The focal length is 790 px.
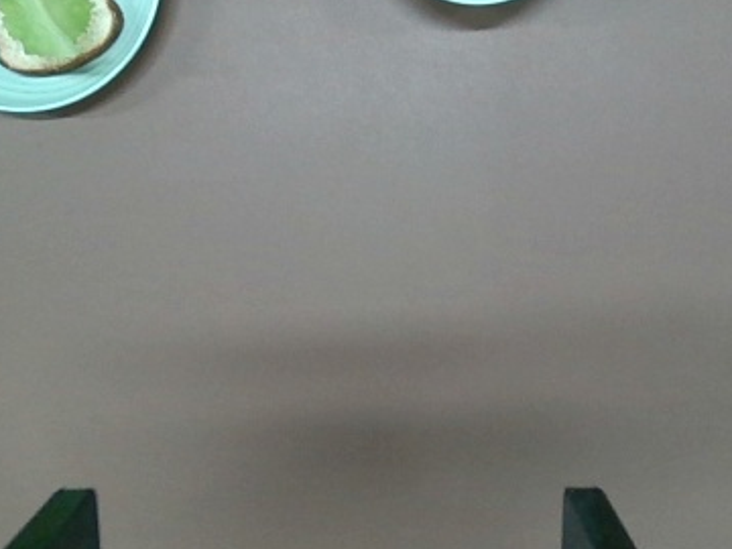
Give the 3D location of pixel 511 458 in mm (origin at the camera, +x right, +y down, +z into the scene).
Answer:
(105, 131, 576)

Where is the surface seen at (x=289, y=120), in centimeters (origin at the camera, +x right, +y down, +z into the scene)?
(-5.3, -10.8, 54.7)

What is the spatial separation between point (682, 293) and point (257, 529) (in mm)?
350

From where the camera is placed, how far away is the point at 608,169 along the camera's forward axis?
21.19 inches

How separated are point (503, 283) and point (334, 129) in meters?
0.160

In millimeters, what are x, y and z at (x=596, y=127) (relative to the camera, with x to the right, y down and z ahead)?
(159, -102, 534)

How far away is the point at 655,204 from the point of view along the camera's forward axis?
21.27 inches

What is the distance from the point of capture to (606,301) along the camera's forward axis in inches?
21.78

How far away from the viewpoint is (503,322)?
1.838 feet

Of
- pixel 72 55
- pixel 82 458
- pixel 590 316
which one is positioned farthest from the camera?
pixel 82 458

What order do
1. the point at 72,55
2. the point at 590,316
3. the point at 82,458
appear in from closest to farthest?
the point at 72,55
the point at 590,316
the point at 82,458

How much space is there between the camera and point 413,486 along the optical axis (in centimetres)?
58.4

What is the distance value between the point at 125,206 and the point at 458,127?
0.798 ft

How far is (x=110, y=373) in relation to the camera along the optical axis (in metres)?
0.584

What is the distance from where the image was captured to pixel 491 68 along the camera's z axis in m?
0.532

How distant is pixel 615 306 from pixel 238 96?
302 millimetres

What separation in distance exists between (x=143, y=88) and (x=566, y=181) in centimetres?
30.4

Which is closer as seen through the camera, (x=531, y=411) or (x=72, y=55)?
(x=72, y=55)

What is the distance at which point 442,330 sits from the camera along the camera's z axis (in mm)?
564

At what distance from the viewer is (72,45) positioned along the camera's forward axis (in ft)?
1.699

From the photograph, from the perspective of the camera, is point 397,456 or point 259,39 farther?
point 397,456

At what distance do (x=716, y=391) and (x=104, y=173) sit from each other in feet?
1.512

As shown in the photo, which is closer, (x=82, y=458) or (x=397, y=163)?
(x=397, y=163)
